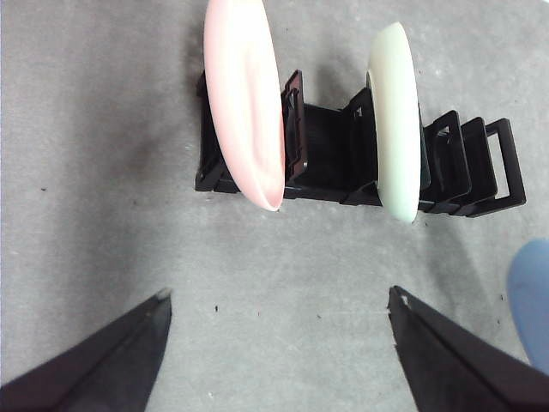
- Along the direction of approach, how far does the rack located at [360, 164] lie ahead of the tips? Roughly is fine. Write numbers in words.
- Thirty-three centimetres
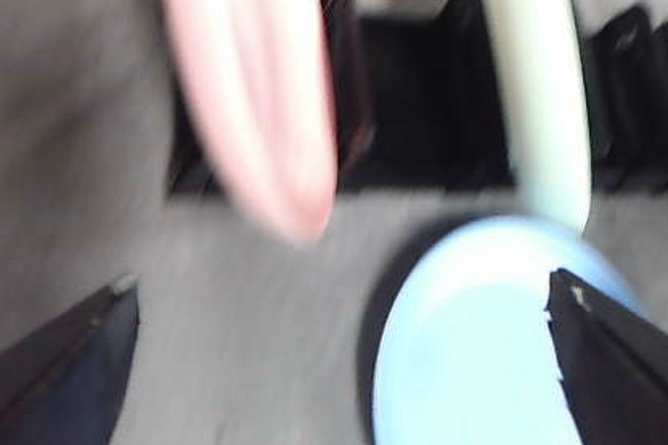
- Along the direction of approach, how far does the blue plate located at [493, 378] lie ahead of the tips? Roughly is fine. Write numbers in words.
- Twenty-four centimetres
